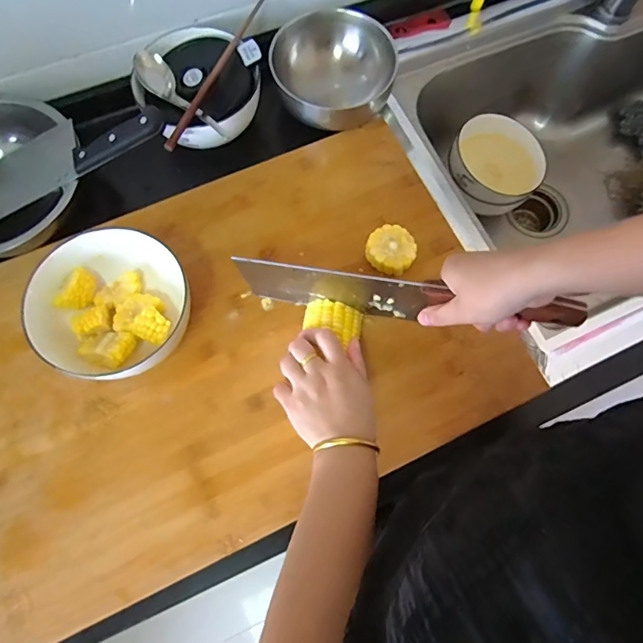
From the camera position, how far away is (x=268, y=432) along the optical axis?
0.472m

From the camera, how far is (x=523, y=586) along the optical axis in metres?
0.155

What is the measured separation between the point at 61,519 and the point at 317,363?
29.0cm

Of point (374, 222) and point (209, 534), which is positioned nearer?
point (209, 534)

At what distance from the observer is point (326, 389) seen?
0.405m

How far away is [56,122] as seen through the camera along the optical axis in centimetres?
53.3

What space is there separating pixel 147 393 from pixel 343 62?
471mm

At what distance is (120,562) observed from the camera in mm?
433

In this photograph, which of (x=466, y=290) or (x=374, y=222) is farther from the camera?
(x=374, y=222)

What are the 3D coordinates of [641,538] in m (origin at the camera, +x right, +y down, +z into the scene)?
(0.107, 0.073, 0.156)

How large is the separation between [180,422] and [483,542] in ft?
1.174

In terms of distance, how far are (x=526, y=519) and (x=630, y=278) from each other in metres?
0.191

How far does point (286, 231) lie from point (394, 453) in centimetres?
27.3

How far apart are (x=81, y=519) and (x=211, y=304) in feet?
0.806

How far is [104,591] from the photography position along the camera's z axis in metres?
0.425

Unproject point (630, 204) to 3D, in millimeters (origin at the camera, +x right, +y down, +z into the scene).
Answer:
(506, -191, 757)

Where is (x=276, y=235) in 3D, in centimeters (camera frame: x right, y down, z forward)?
(-5.2, -9.9, 53.4)

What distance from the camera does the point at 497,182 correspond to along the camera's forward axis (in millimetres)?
746

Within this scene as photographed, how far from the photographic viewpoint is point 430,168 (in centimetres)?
58.7

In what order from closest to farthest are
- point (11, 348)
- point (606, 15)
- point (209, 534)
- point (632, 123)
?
point (209, 534) → point (11, 348) → point (606, 15) → point (632, 123)

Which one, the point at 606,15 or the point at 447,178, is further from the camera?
the point at 606,15

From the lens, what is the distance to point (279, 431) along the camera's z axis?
0.473 metres

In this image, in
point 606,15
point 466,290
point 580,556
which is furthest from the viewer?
point 606,15
